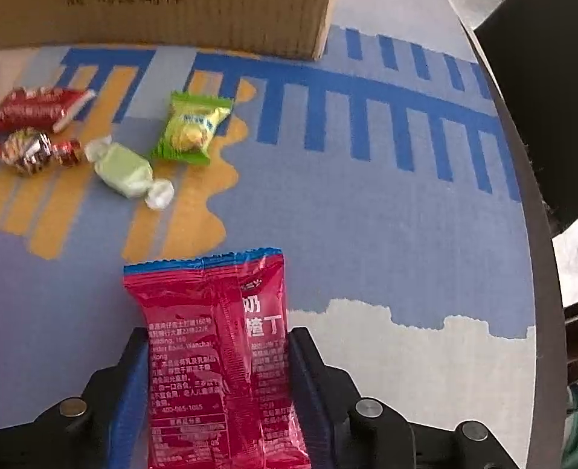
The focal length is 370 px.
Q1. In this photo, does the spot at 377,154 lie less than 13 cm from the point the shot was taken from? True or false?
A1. false

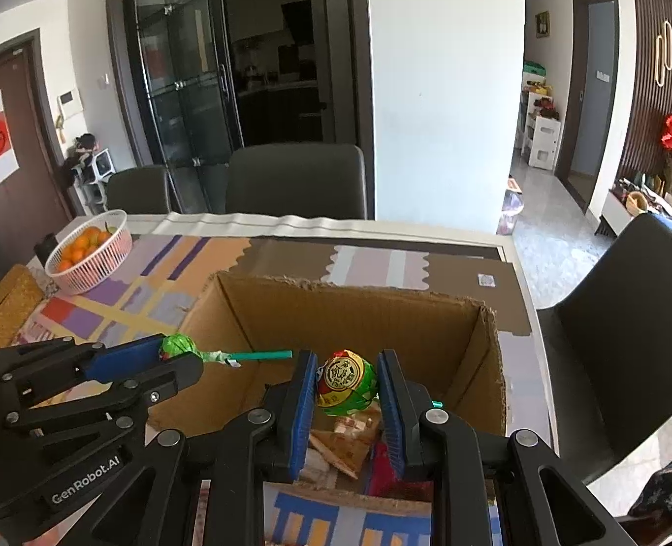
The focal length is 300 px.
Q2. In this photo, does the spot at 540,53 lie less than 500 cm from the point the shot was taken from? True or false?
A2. true

